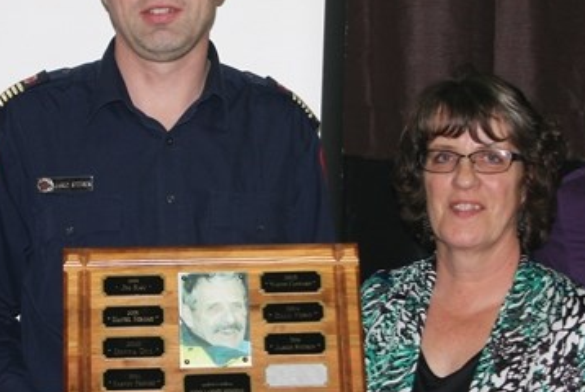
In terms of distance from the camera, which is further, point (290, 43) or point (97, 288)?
point (290, 43)

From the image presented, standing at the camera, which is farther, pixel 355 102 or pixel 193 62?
pixel 355 102

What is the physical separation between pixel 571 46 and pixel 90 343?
62.4 inches

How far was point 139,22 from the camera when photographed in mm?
2270

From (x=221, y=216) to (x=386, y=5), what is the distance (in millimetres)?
891

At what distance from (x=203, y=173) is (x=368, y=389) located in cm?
56

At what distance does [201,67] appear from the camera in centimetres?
241

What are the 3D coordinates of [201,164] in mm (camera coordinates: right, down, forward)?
(-182, -64, 2346)

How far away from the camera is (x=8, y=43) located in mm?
2941

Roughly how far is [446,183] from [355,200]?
32.2 inches

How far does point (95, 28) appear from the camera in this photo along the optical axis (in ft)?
9.73

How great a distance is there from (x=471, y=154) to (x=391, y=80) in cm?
82

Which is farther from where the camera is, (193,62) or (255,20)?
(255,20)

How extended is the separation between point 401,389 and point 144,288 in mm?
481

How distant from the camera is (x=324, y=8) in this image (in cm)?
299

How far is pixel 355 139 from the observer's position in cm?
295

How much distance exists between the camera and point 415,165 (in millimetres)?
2252

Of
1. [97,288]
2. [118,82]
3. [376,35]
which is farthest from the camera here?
[376,35]

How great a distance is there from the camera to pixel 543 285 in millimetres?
2081

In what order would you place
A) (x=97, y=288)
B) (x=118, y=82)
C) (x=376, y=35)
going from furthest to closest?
1. (x=376, y=35)
2. (x=118, y=82)
3. (x=97, y=288)

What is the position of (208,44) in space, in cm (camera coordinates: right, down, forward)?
(-18, -31, 244)

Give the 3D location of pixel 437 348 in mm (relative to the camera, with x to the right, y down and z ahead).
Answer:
(258, 274, 2098)

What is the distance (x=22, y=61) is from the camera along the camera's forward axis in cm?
294
